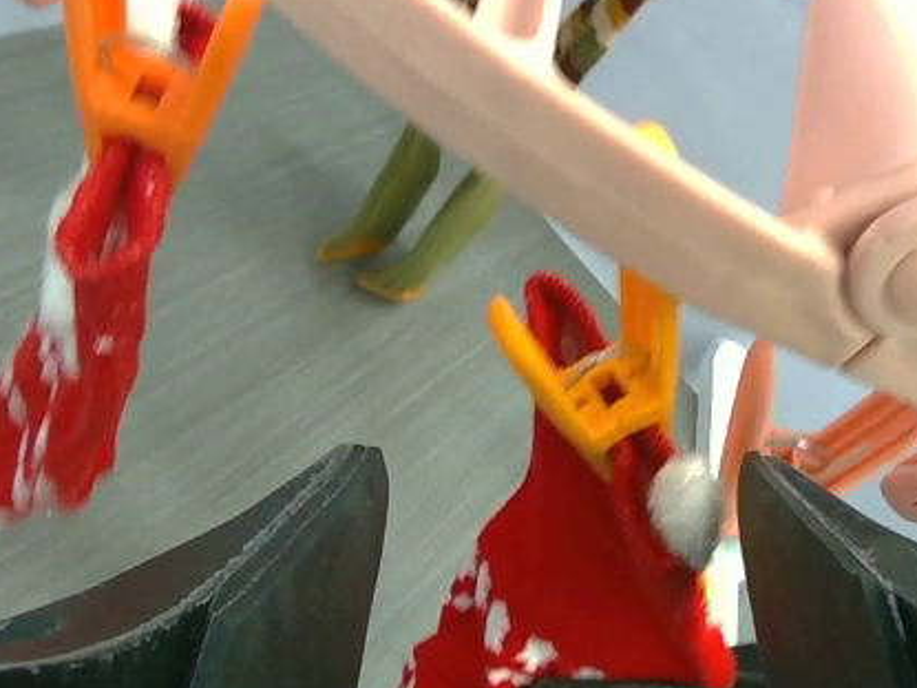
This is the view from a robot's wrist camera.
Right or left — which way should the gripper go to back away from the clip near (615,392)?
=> Left
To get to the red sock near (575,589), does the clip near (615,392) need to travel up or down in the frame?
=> Down
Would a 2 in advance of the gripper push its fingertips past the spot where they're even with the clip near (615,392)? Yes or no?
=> Yes
